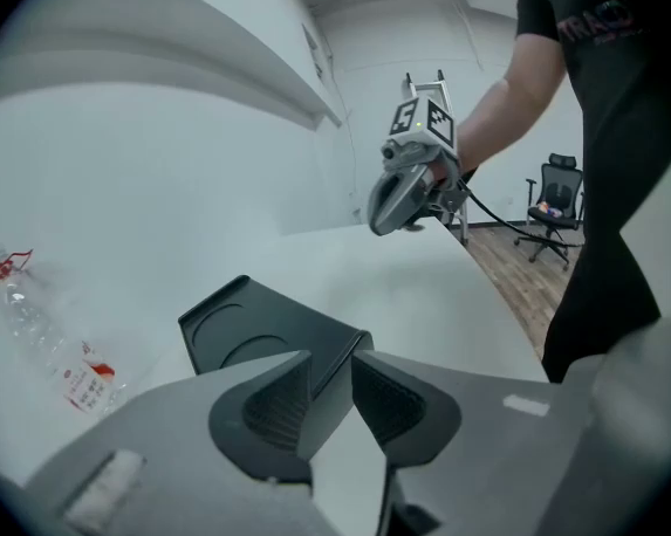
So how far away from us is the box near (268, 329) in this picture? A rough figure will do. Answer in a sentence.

The box near (268, 329) sits 17 centimetres from the camera.

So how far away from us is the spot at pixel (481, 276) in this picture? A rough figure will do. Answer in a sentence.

The spot at pixel (481, 276) sits 27 centimetres from the camera.

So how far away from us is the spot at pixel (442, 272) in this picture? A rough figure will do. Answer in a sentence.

The spot at pixel (442, 272) sits 31 centimetres from the camera.

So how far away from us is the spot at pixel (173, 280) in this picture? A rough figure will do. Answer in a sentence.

The spot at pixel (173, 280) sits 28 centimetres from the camera.

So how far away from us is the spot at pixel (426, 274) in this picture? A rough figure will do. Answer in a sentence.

The spot at pixel (426, 274) sits 32 centimetres from the camera.

